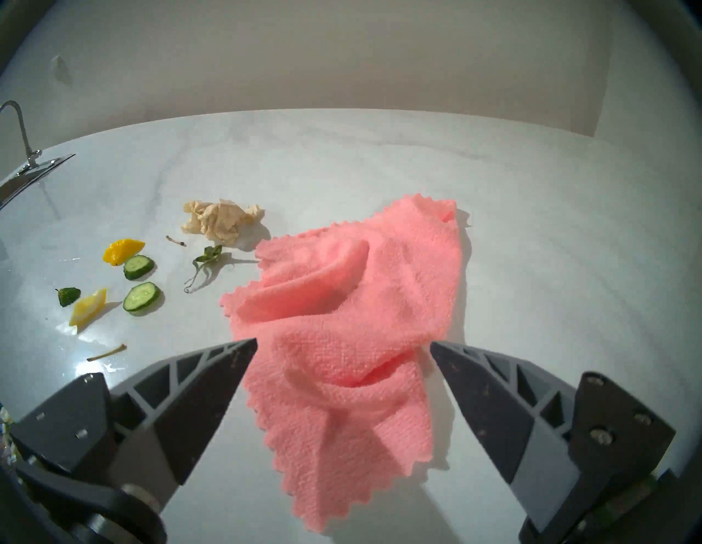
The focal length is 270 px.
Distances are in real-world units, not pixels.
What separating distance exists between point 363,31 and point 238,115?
44.1 cm

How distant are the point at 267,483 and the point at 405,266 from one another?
15.6cm

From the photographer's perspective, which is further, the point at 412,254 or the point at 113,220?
the point at 113,220

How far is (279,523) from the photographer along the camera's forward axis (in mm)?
92

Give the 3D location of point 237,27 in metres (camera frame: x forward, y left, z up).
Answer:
(0.688, 0.340, 0.747)

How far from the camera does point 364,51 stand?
0.727 metres

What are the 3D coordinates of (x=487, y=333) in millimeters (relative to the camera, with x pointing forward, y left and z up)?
(164, -90, -42)

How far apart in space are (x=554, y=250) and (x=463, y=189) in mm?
134

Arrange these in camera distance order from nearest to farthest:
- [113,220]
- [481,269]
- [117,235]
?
1. [481,269]
2. [117,235]
3. [113,220]

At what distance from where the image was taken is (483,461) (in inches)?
4.33

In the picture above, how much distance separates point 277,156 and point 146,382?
0.413 m

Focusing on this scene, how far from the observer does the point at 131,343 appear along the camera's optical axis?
0.159 meters

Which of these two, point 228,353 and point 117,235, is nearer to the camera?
point 228,353

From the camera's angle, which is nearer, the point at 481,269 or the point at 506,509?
the point at 506,509

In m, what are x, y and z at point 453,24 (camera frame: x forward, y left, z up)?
(0.644, -0.309, 0.710)

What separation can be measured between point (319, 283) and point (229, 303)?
0.062 meters

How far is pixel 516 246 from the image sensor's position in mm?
231

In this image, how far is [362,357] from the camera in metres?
0.138

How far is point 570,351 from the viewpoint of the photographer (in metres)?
0.151

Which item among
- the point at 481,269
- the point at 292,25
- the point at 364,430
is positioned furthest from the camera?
the point at 292,25

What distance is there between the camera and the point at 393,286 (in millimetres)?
183

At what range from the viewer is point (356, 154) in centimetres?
42.1

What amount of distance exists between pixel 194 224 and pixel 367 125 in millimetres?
466
